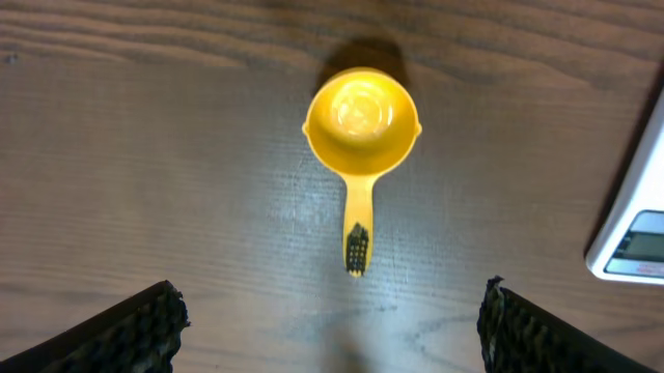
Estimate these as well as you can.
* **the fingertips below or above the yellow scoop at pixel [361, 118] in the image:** below
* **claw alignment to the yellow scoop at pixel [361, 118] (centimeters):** right: 2; up: 2
